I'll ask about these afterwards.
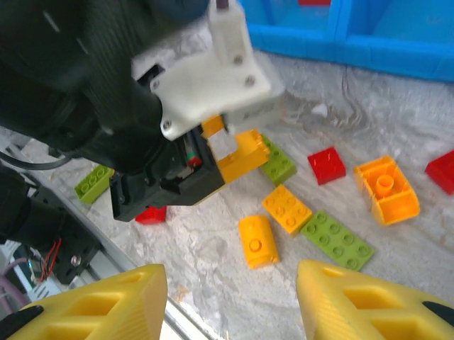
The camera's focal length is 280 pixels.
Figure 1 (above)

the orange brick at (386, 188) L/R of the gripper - right
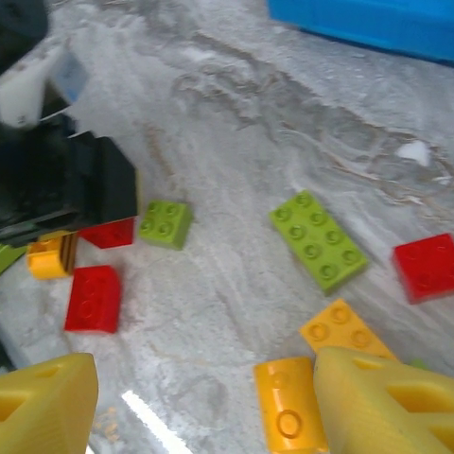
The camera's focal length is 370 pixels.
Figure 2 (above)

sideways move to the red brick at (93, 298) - left: 7.8 centimetres
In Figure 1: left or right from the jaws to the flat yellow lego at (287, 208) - right
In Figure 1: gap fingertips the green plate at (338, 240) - 20.6 centimetres
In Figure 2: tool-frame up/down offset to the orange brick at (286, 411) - down: 9.5 centimetres
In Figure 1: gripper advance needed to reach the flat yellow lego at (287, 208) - 17.6 centimetres
